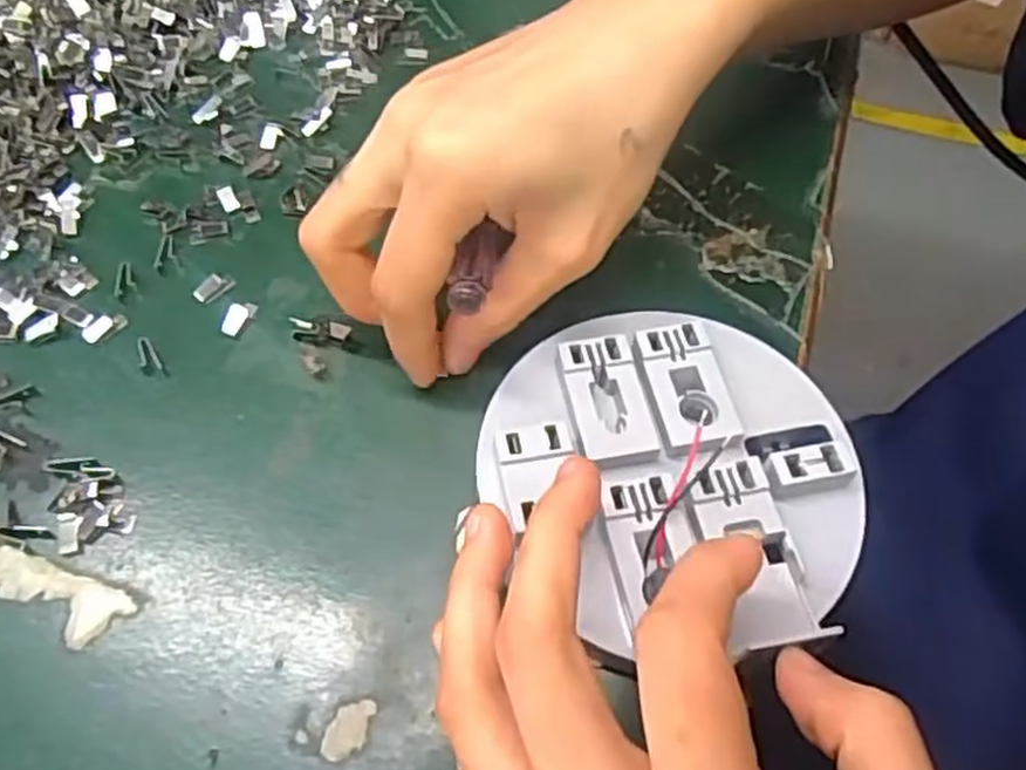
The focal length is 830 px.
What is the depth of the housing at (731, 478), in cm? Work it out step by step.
Edges: (476, 493), (866, 493)
Physical span: about 10.7 cm
Apparent span = 866 - 476 = 390 px
Distance from the camera = focal length * physical span / apparent span = 830 * 10.7 / 390 = 22.8 cm
